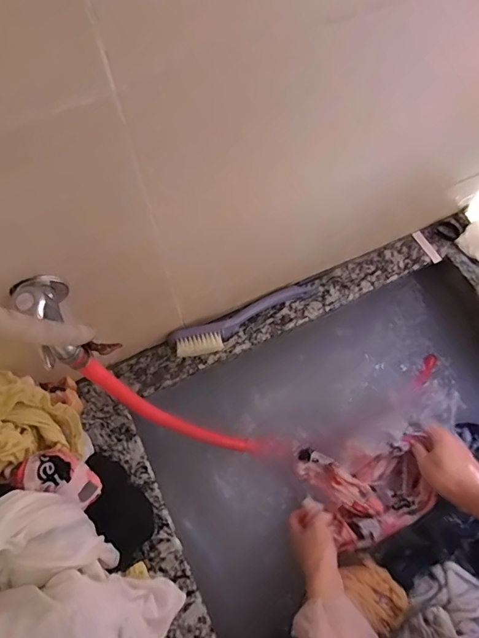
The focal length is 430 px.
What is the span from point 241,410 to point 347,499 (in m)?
0.20

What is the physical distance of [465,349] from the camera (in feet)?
2.43

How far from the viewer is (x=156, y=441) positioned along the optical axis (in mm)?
641

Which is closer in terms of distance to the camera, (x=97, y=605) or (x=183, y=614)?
(x=97, y=605)

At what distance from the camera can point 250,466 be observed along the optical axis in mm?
668

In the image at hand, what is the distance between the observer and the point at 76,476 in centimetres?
45.6

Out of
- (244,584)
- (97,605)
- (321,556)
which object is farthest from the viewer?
(244,584)

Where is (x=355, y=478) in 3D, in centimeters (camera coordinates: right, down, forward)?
(17.3, 23.9, 64.2)

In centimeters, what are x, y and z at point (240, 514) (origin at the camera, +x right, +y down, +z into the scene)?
(0.1, 29.1, 64.0)

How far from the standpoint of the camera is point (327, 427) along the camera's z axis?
2.249ft

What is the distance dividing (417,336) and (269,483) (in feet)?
1.17

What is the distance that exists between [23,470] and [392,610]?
0.50 m

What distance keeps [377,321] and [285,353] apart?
17.3cm

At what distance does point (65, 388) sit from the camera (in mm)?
539

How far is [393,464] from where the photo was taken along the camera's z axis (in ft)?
2.19

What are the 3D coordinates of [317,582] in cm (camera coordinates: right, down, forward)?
(9.1, 30.8, 50.1)

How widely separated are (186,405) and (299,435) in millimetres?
184

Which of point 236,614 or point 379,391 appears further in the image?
point 379,391

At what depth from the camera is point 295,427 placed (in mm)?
684

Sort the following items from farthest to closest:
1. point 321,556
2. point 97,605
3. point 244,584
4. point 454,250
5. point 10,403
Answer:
point 454,250
point 244,584
point 321,556
point 10,403
point 97,605

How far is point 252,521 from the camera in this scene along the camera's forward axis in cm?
64.0

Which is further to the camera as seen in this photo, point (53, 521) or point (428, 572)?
point (428, 572)

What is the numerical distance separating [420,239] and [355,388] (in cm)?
26.3
